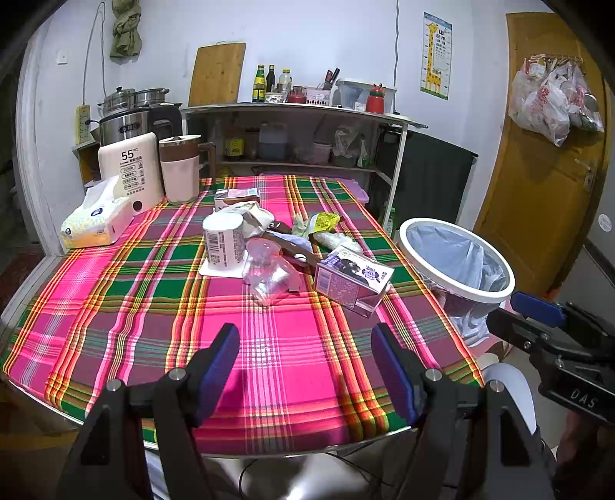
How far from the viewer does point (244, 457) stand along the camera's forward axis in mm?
119

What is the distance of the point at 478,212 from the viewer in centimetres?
137.5

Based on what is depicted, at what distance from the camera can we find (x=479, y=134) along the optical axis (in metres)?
1.09

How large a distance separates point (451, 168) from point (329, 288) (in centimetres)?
148.7

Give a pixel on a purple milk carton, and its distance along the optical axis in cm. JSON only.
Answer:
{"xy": [352, 280], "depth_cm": 22.3}

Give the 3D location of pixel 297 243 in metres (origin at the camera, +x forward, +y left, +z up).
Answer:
(0.282, 0.008, 0.025)

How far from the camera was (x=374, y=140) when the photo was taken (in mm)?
1259

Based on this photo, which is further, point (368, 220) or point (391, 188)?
point (391, 188)

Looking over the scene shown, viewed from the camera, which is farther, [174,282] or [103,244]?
[103,244]

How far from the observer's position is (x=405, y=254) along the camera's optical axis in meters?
0.34

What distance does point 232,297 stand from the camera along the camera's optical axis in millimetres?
241

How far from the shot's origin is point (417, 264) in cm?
31.4

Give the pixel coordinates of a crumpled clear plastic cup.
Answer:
(268,275)

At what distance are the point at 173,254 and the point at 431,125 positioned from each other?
1659mm

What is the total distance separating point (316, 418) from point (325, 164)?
1280mm

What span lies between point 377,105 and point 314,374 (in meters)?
1.06

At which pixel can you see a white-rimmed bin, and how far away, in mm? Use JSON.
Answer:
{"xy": [455, 259], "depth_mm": 441}

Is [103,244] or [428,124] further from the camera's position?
[428,124]

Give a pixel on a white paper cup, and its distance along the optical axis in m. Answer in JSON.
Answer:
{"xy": [224, 244], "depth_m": 0.248}

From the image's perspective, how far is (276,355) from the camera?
19.0cm

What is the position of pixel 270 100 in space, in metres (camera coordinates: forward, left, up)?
(0.963, 0.169, 0.811)

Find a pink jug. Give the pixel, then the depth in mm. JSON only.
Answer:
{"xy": [180, 169], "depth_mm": 384}

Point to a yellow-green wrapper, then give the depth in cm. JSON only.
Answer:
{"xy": [323, 222], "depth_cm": 33.1}
